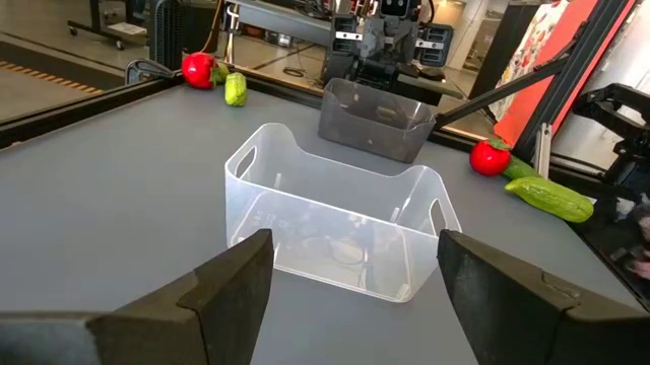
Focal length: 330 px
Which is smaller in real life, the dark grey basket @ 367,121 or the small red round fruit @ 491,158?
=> the small red round fruit
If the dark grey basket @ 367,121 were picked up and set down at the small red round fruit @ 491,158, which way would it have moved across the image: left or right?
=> right
